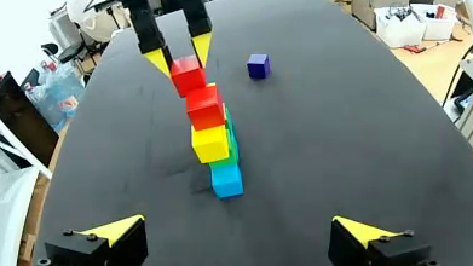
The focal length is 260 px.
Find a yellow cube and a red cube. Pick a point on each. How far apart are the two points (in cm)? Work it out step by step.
Yellow cube: at (209, 143), depth: about 24.4 cm
Red cube: at (205, 103), depth: about 23.9 cm
Gap in the image plane: about 3.8 cm
Depth gap = 24.4 - 23.9 = 0.5 cm
Total distance = sqrt(gap in the image plane^2 + depth gap^2) = sqrt(3.8^2 + 0.5^2) = 3.8 cm
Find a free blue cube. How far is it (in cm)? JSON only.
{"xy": [226, 177], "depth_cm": 28.0}
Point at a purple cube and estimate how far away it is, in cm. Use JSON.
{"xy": [258, 64], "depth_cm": 41.6}
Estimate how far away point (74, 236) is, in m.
0.075
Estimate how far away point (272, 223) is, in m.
0.264
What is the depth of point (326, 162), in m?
0.302
